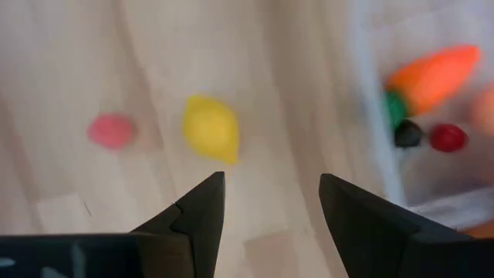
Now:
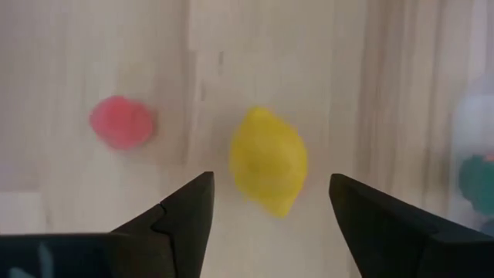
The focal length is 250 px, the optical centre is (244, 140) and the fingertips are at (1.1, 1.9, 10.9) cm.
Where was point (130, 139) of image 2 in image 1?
[120, 140]
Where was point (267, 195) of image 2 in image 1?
[215, 154]
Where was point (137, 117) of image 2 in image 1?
[119, 124]
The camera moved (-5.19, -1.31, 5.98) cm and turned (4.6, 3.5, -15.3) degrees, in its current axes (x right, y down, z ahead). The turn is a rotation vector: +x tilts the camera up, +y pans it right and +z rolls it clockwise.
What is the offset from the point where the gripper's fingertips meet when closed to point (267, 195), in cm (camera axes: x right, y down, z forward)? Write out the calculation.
Same point in image 1: (215, 154)
Lens distortion: small
Corrected for the turn = (215, 154) rotated by (-4.6, -3.5, 15.3) degrees = (194, 164)
Shift in x = 194 - 267 = -73 px
Pixels from centre = 194 - 244 = -50 px
Depth = (focal length × move right - pixels from centre × move ahead) / shift = (250 × (-5.19) - (-50) × 5.98) / (-73) = (-1297.5 - (-299)) / (-73) = -998.5 / (-73) = 13.7 cm
Right of the camera = (x - centre x) × depth / focal length = (267 - 244) × 13.7 / 250 = 1.3 cm
Down from the camera = (y - centre y) × depth / focal length = (195 - 140) × 13.7 / 250 = 3.0 cm
From the fingertips = (right, down, depth) - fingertips = (1.3, 3.0, 13.7) - (1.1, 1.9, 10.9) = (0.2, 1.1, 2.8) cm
Is that point where the fingertips would close? no
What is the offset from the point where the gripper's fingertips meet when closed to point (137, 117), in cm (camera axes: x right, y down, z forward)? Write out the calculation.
Same point in image 1: (119, 124)
Lens distortion: small
Corrected for the turn = (119, 124) rotated by (-4.6, -3.5, 15.3) degrees = (107, 108)
Shift in x = 107 - 137 = -30 px
Pixels from centre = 107 - 244 = -137 px
Depth = (focal length × move right - pixels from centre × move ahead) / shift = (250 × (-5.19) - (-137) × 5.98) / (-30) = (-1297.5 - (-819.26)) / (-30) = -478.24 / (-30) = 15.9 cm
Right of the camera = (x - centre x) × depth / focal length = (137 - 244) × 15.9 / 250 = -6.8 cm
Down from the camera = (y - centre y) × depth / focal length = (117 - 140) × 15.9 / 250 = -1.5 cm
From the fingertips = (right, down, depth) - fingertips = (-6.8, -1.5, 15.9) - (1.1, 1.9, 10.9) = (-7.9, -3.4, 5.0) cm
Is that point where the fingertips would close? no
